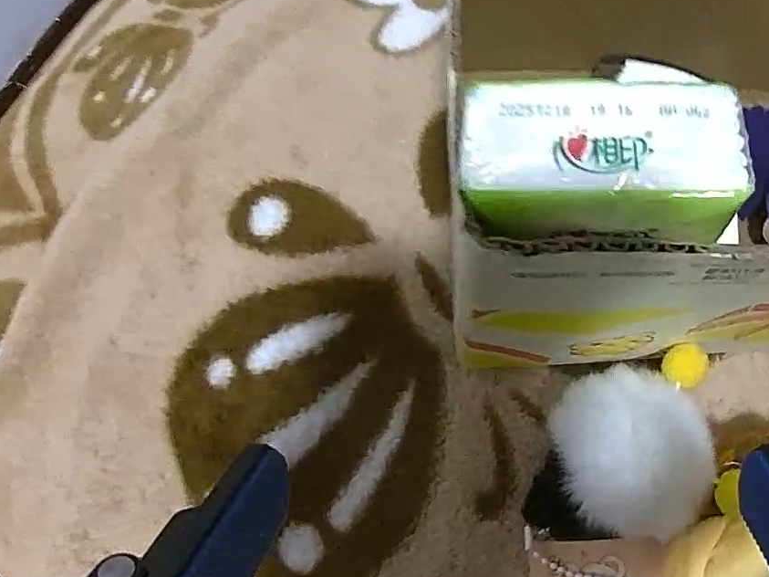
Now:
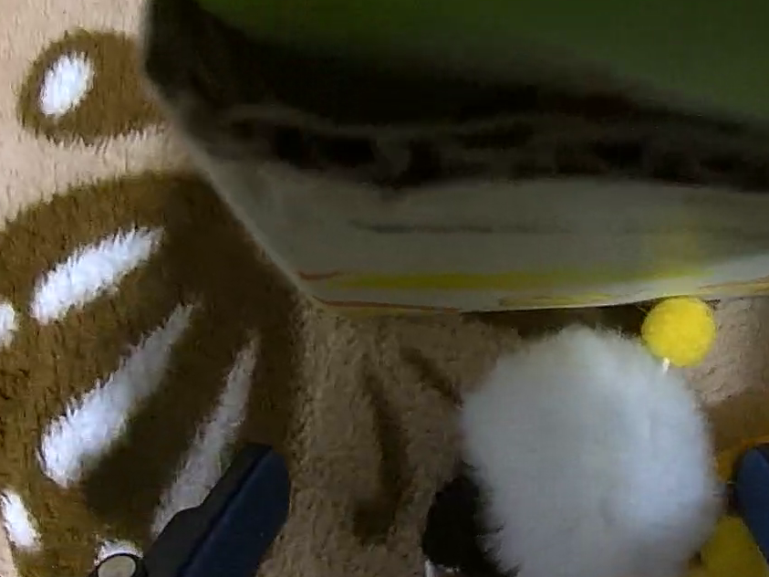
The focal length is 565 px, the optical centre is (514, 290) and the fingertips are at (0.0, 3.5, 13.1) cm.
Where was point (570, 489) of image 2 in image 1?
[614, 455]
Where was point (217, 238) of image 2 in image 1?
[387, 319]
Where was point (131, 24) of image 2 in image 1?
[313, 178]
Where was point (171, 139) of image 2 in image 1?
[356, 256]
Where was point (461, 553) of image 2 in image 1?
[548, 517]
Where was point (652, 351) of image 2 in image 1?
[668, 378]
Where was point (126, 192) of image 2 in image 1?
[324, 288]
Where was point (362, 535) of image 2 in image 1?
[481, 514]
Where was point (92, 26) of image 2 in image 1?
[282, 176]
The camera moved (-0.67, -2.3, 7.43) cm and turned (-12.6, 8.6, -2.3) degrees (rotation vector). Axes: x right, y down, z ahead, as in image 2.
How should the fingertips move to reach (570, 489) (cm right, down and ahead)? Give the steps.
In image 1: (614, 455)
Lens distortion: small
Corrected for the turn = (614, 455) rotated by (12.6, -8.6, 2.3) degrees = (522, 327)
Disparity in y = 327 - 489 = -162 px
Pixels from centre = 327 - 290 = 37 px
Depth = (focal length * move down - pixels from centre * move ahead) / disparity = (565 * (-2.3) - 37 * 7.43) / (-162) = (-1299.5 - 274.91) / (-162) = -1574.41 / (-162) = 9.7 cm
Right of the camera ~ 1.0 cm
Down from the camera ~ 3.6 cm
Offset = (right, down, depth) - fingertips = (1.0, 3.6, 9.7) - (0.0, 3.5, 13.1) = (1.0, 0.1, -3.4) cm
If I closed now, would that point be between the fingertips? maybe
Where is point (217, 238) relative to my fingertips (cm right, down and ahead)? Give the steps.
In image 1: (387, 319)
Lens distortion: too large to triangulate
Depth by eye ~ 11.9 cm
Right of the camera ~ -7.0 cm
Down from the camera ~ -1.2 cm
Offset = (right, down, depth) - fingertips = (-7.0, -1.2, 11.9) - (0.0, 3.5, 13.1) = (-7.0, -4.7, -1.2) cm
If I closed now, would that point be between the fingertips? no
